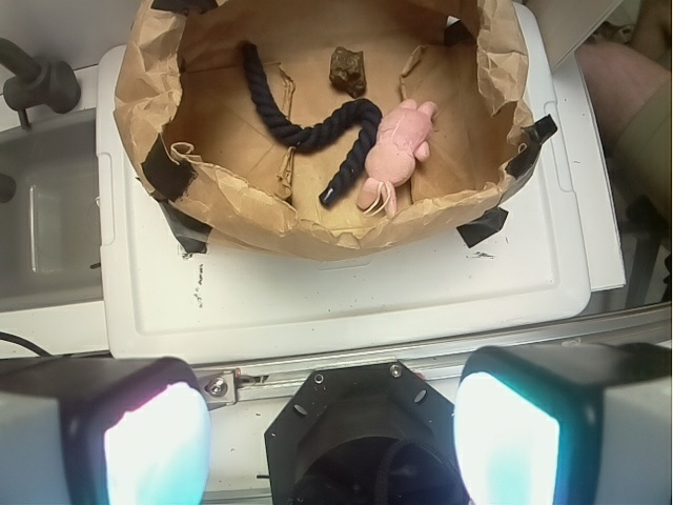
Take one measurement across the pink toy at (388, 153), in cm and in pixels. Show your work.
Real size ≈ 3.4 cm
Edges: (373, 147), (415, 164)
Apparent size = √((415 − 373)² + (164 − 147)²) = 45 px
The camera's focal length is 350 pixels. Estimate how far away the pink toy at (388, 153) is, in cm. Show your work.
Depth = focal length × real size ÷ apparent size = 350 × 3.4 ÷ 45 = 26.4 cm
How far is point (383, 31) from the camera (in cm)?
29.3
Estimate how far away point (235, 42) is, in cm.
28.8
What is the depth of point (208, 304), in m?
0.287
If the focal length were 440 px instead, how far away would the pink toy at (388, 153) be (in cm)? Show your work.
Depth = focal length × real size ÷ apparent size = 440 × 3.4 ÷ 45 = 33.2 cm
